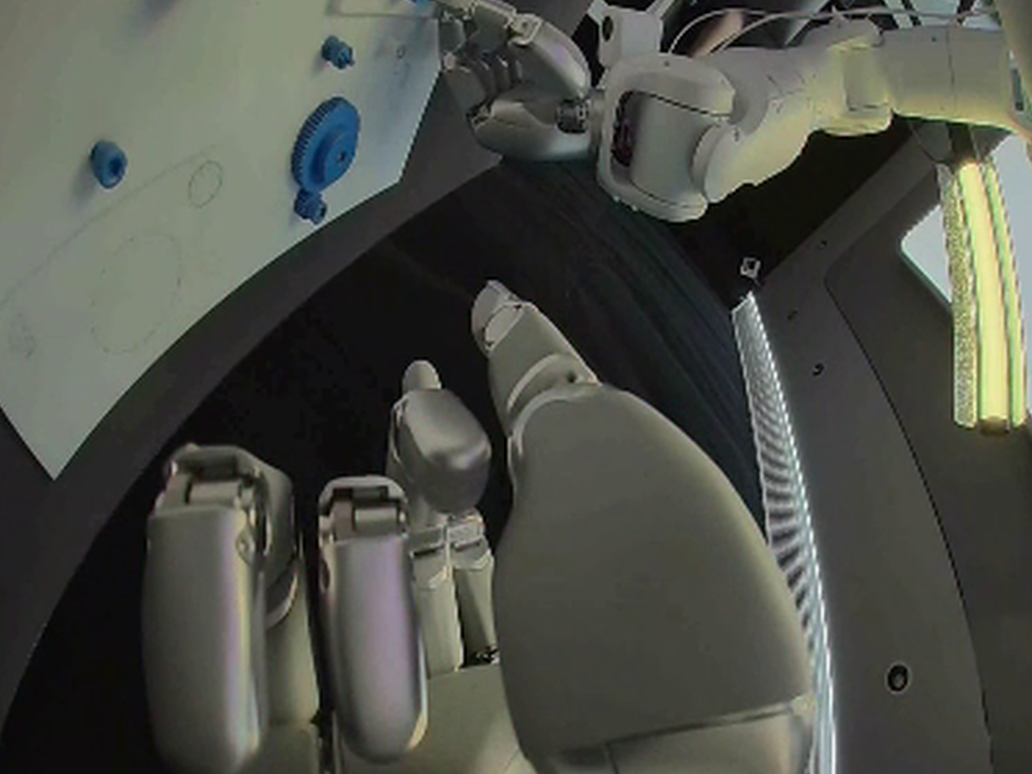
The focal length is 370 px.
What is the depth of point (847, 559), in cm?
106.8
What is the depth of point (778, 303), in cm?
211.2
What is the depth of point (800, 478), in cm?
143.2
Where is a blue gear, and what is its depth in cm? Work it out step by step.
Position in the image: (325, 142)
Edges: (314, 194), (338, 97)
Size in the image = sqrt((338 - 314)^2 + (194 - 97)^2) = 100 px
Real size ≈ 5.8 cm
Distance = focal length * real size / size in the image = 370 * 5.8 / 100 = 21.5 cm
